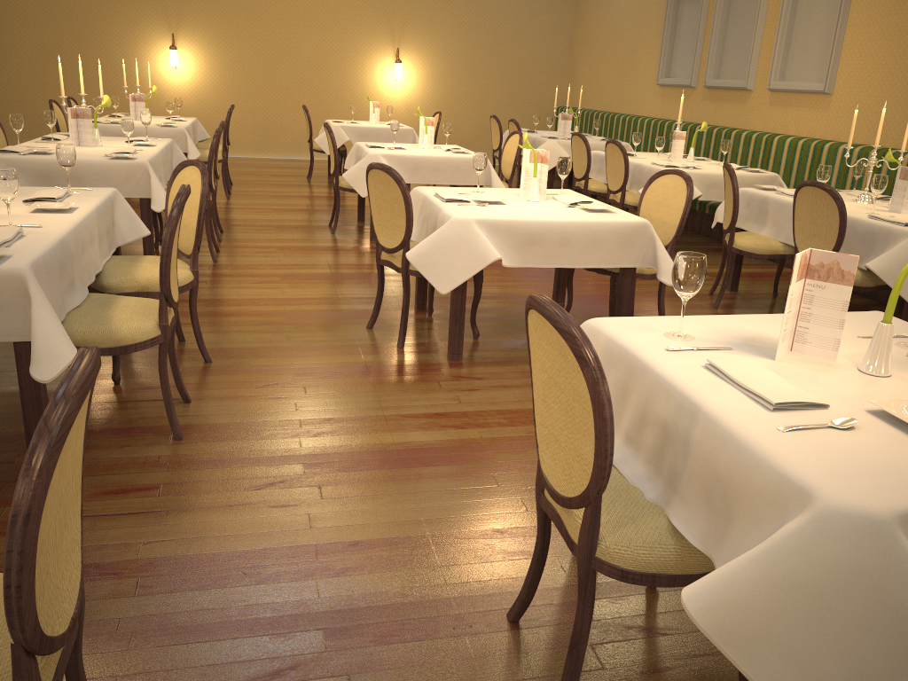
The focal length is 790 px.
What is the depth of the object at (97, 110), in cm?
583.5
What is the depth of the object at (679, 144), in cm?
734.5
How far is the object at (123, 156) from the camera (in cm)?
524.6
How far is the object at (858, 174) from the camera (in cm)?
563.6
